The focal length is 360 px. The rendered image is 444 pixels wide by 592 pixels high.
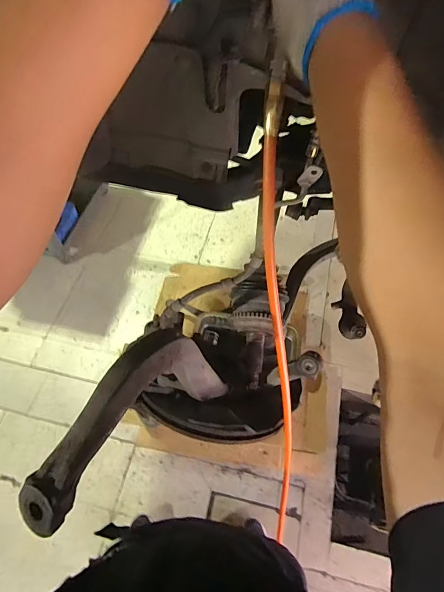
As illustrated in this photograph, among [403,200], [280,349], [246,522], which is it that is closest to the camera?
[403,200]

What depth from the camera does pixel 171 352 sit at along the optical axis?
0.363 m

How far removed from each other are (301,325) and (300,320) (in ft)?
0.068

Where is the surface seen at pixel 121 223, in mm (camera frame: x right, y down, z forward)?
(-539, -387, 1939)

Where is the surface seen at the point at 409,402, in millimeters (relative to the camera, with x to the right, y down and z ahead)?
(119, 67, 231)

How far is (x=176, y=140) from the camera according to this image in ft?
1.943

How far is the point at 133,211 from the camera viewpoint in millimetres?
1969

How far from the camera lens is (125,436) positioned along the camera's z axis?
1.420m

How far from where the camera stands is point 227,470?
137.1 centimetres

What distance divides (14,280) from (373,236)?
0.221 metres

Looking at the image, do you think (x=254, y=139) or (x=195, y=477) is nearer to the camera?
(x=254, y=139)

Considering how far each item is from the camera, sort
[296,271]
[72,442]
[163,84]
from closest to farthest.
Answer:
[72,442] < [163,84] < [296,271]

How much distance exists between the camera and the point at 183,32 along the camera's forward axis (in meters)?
0.430

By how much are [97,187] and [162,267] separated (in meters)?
0.526

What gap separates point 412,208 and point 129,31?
0.625 feet

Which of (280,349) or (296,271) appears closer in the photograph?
(280,349)

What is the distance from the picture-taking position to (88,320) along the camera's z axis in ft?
5.678

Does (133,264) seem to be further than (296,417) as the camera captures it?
Yes

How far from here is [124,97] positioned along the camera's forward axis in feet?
1.745

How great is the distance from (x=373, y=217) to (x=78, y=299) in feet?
5.657

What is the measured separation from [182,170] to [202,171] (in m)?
0.037

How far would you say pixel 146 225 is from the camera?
6.456ft

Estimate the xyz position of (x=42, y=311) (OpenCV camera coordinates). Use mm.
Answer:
(-856, 76, 1735)
